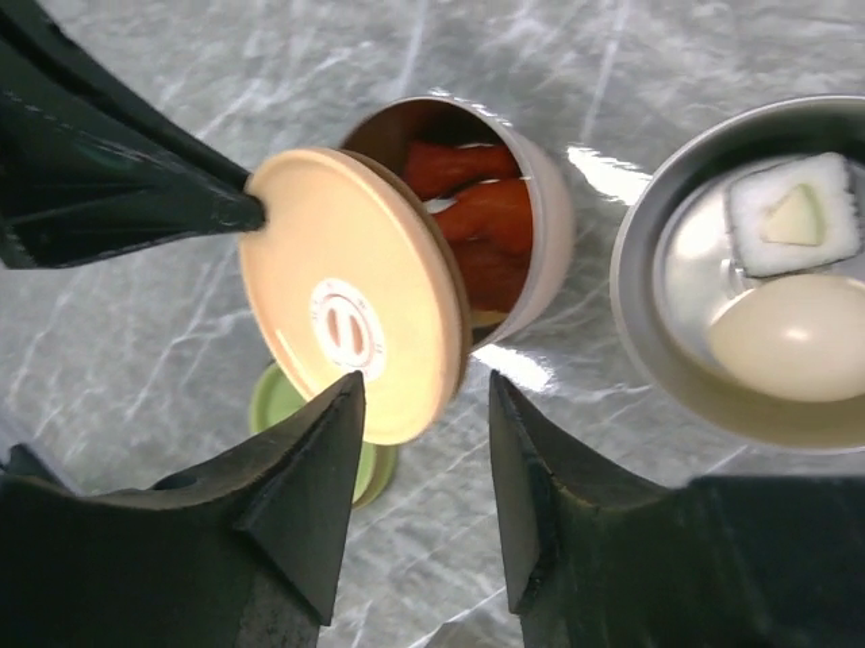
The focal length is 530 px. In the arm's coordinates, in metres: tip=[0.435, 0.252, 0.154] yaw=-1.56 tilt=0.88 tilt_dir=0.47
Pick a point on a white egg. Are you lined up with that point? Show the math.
White egg: pixel (788, 340)
Spot straight below the gripper: (460, 371)
Error right in the image: about 0.094 m
Error up in the image: about 0.006 m
Image right, in the arm's axes = (cos(yaw), sin(yaw)) = (cos(-1.56), sin(-1.56)) = (0.011, -1.000)
Image up, in the arm's axes = (-sin(yaw), cos(yaw)) = (1.000, 0.011)
Move = error right * image right + error up * image up = 0.094 * (0.011, -1.000) + 0.006 * (1.000, 0.011) = (0.007, -0.094) m
Target = tip + move = (0.435, 0.252) + (0.007, -0.094) = (0.442, 0.158) m
Length of the move = sqrt(0.007^2 + (-0.094)^2) = 0.094 m
Lined up (within 0.02 m)? 0.094 >= 0.02, so no
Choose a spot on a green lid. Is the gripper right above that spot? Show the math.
Green lid: pixel (277, 398)
Spot straight below the gripper: (460, 371)
Error right in the image: about -0.195 m
Error up in the image: about -0.058 m
Image right, in the arm's axes = (cos(yaw), sin(yaw)) = (cos(-1.56), sin(-1.56)) = (0.011, -1.000)
Image up, in the arm's axes = (-sin(yaw), cos(yaw)) = (1.000, 0.011)
Move = error right * image right + error up * image up = -0.195 * (0.011, -1.000) + (-0.058) * (1.000, 0.011) = (-0.060, 0.194) m
Target = tip + move = (0.435, 0.252) + (-0.060, 0.194) = (0.375, 0.446) m
Length of the move = sqrt((-0.060)^2 + 0.194^2) = 0.203 m
Lined up (within 0.02 m)? 0.203 >= 0.02, so no
